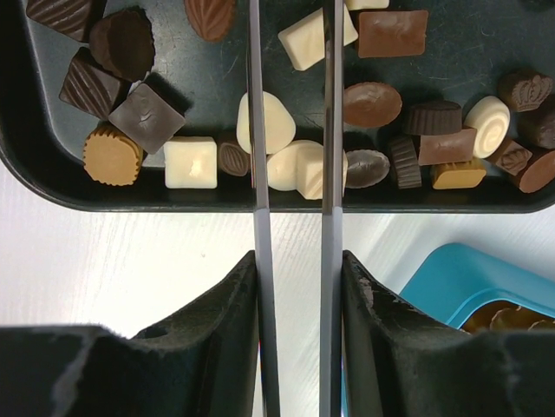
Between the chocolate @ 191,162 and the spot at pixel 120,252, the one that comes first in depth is the chocolate @ 191,162.
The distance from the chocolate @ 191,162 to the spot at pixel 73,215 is 0.085 metres.
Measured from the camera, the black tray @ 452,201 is 0.234 metres away.
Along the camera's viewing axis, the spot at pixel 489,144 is 0.224 metres out.
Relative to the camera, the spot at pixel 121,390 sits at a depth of 0.043 metres.
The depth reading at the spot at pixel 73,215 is 0.232 metres.
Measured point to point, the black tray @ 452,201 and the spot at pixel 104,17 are 0.218 metres apart.
